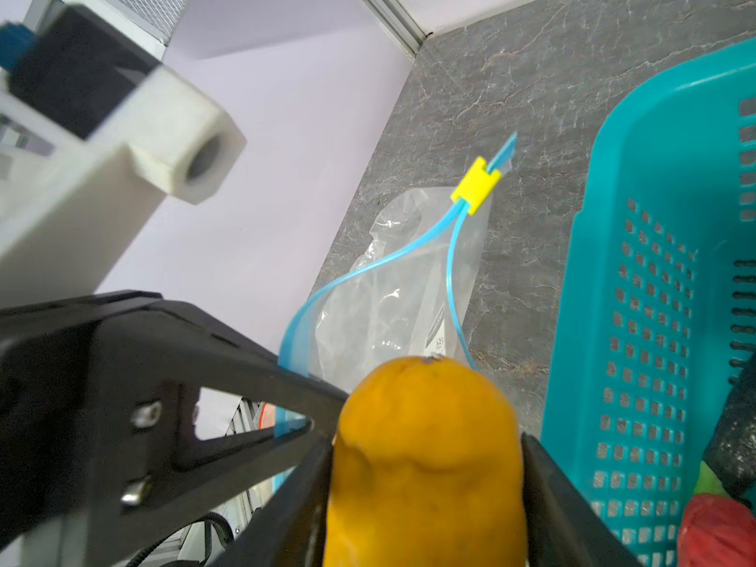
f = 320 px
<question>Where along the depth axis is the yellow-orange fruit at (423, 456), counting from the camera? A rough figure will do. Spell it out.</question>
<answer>Seven centimetres</answer>
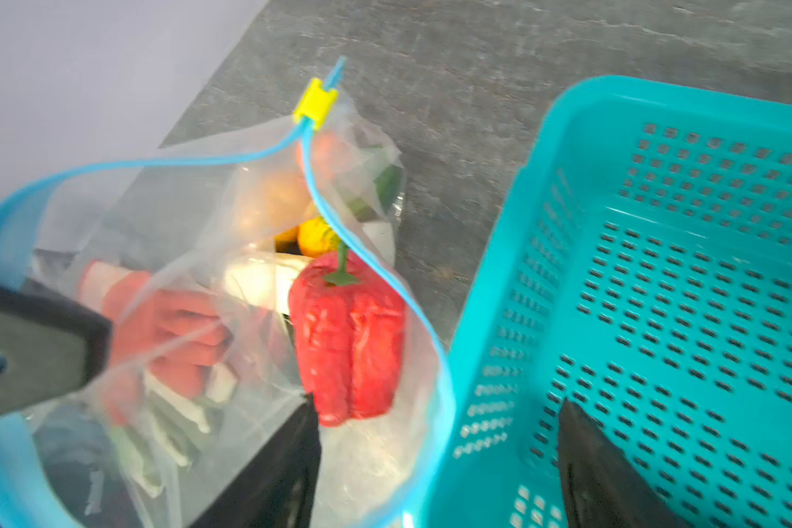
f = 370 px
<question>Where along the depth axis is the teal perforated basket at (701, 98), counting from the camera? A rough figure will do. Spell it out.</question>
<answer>Nineteen centimetres</answer>
